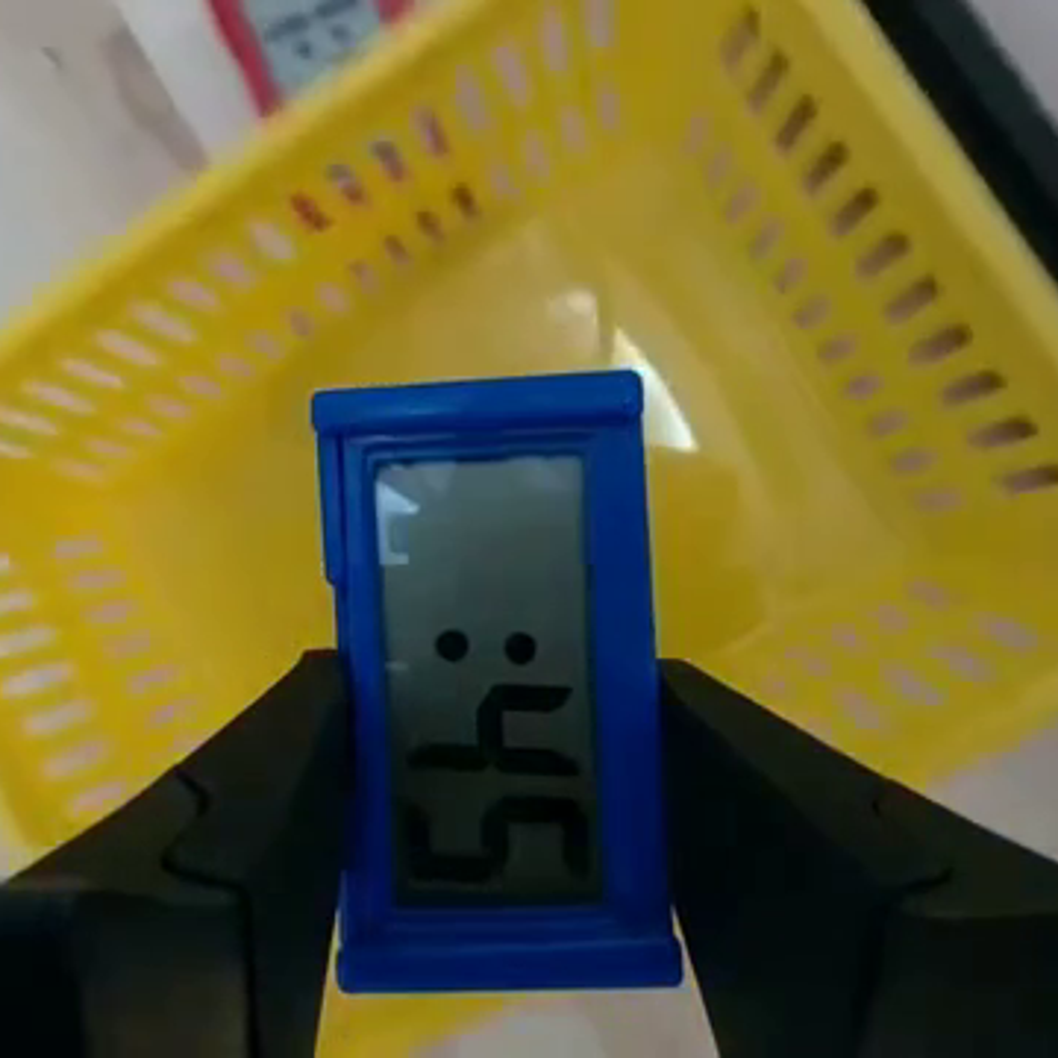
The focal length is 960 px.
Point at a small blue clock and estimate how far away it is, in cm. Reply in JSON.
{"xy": [477, 471], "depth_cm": 9.7}
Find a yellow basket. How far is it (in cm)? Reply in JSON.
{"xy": [639, 186], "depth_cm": 16.9}
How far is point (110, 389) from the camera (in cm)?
15.6
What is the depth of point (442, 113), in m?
0.135
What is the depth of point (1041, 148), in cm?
14.2
